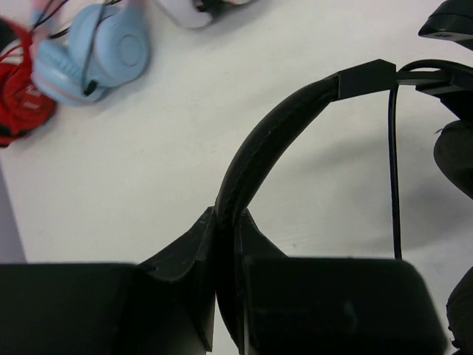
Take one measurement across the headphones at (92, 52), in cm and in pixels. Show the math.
Actual span ≈ 14.3 cm
Edges: (36, 84), (145, 23)
Apparent span = sqrt((145 - 36)^2 + (84 - 23)^2) = 125 px
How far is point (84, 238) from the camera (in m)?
0.415
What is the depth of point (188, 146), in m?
0.345
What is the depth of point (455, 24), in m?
0.107
